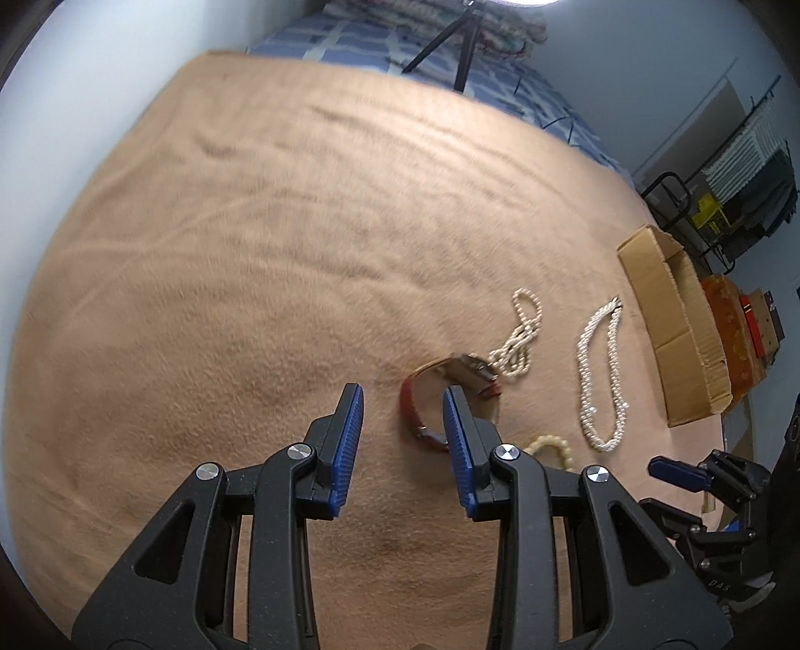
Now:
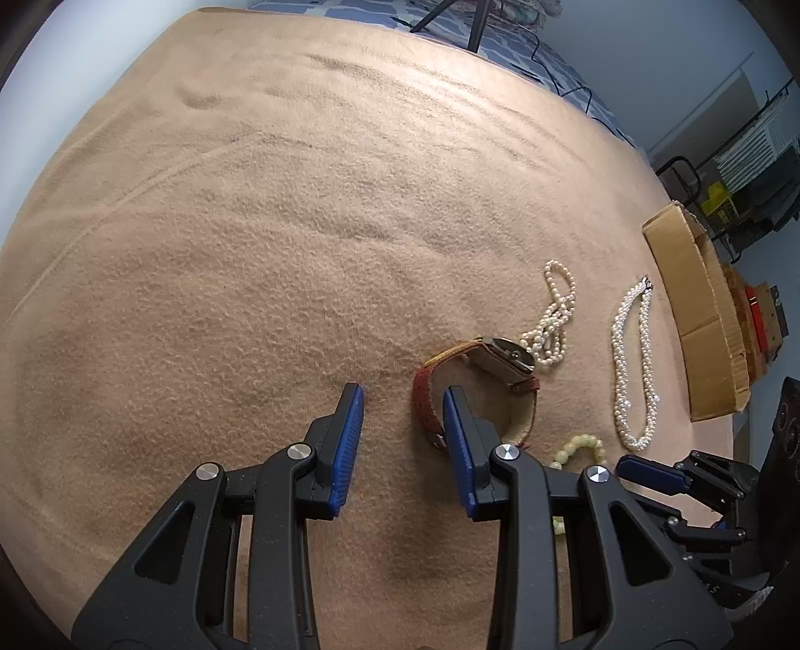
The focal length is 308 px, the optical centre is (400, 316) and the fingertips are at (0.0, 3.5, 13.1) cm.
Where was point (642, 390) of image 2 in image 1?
[610, 398]
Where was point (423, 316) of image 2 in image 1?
[407, 339]
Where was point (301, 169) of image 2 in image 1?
[309, 220]
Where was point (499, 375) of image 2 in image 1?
[468, 383]
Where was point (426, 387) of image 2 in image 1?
[410, 391]
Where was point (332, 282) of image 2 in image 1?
[336, 313]
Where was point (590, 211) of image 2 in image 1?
[562, 241]
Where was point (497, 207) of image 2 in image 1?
[472, 246]
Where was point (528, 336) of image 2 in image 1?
[495, 353]
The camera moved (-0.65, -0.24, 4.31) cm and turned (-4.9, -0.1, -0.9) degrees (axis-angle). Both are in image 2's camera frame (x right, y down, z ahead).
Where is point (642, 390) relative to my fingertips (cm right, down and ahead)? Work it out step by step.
In image 1: (610, 398)
Lens distortion: too large to triangulate
Depth by eye: about 19.2 cm
Right of the camera: about 20.2 cm
Down from the camera: about 6.2 cm
Offset = (right, down, depth) - fingertips = (20.2, 6.2, 19.2) - (0.0, 3.5, 13.1) = (20.2, 2.7, 6.1) cm
Between the fingers? no
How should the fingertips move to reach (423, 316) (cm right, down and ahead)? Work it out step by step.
In image 1: (407, 339)
Lens distortion: small
With the camera's turn undone = (407, 339) rotated by (4.9, 0.1, 0.9) degrees = (407, 313)
Parallax in x = 407 - 423 = -16 px
Pixels from centre = 407 - 400 = 7 px
Depth = (focal length * move right - pixels from centre * move ahead) / parallax = (308 * (-0.65) - 7 * 4.31) / (-16) = (-200.2 - 30.17) / (-16) = -230.37 / (-16) = 14.4 cm
Right of the camera = (x - centre x) * depth / focal length = (423 - 400) * 14.4 / 308 = 1.1 cm
Down from the camera = (y - centre y) * depth / focal length = (316 - 316) * 14.4 / 308 = 0.0 cm
Offset = (right, down, depth) - fingertips = (1.1, 0.0, 14.4) - (0.0, 3.5, 13.1) = (1.1, -3.5, 1.3) cm
Between the fingers? no
